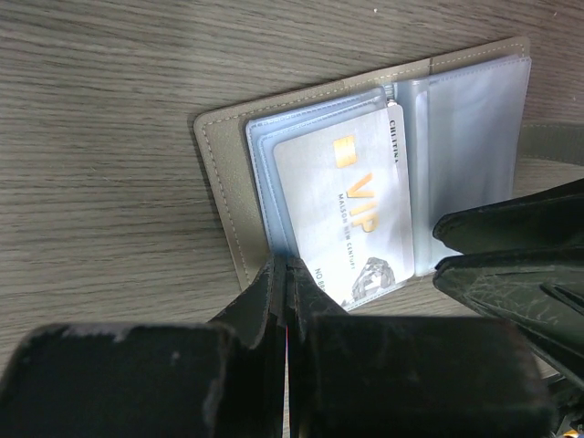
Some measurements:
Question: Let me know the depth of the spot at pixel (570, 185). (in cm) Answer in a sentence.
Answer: The range from the camera to the spot at pixel (570, 185) is 14.6 centimeters.

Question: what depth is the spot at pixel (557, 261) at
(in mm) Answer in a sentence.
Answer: From where the picture was taken, the spot at pixel (557, 261) is about 117 millimeters away.

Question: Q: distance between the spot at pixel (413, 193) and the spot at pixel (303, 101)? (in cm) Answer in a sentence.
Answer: Going straight from the spot at pixel (413, 193) to the spot at pixel (303, 101) covers 6.5 centimeters.

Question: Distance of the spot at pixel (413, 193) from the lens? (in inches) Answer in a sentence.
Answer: The distance between the lens and the spot at pixel (413, 193) is 6.3 inches.

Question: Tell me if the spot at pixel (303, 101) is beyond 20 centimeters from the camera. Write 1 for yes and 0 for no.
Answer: 0

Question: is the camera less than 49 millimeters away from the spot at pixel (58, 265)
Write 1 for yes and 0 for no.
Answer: 0

